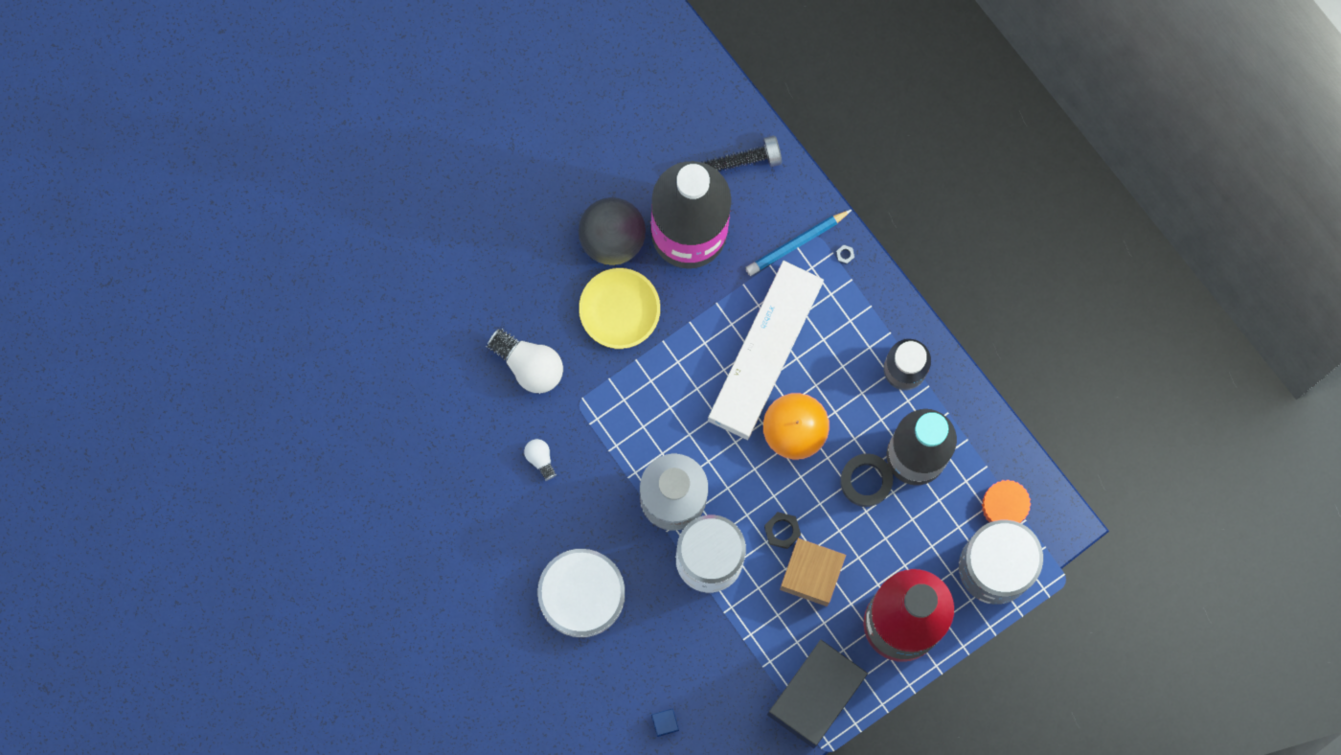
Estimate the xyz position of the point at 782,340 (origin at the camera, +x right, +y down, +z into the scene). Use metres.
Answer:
(0.110, -0.036, 4.422)

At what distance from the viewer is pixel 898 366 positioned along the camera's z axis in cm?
436.6

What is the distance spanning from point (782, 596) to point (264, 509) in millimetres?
518

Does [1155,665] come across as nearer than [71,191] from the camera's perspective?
No

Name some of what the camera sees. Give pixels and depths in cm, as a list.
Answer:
- pencil (795,243): 446.3 cm
- can (580,592): 439.2 cm

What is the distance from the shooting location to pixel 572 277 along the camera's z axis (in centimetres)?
446.7

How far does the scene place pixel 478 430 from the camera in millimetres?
4447

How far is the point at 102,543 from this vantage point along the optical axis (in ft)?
14.532

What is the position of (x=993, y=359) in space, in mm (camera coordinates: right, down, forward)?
(368, -20, 5109)

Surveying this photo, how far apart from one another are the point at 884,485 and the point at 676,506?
228mm

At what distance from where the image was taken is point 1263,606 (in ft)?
16.656

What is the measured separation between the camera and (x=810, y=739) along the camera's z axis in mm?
4342

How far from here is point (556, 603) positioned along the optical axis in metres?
4.391

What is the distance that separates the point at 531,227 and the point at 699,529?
37.5 cm

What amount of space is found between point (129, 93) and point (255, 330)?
27.1 centimetres

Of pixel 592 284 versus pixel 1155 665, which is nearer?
pixel 592 284

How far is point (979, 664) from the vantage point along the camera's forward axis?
16.620ft
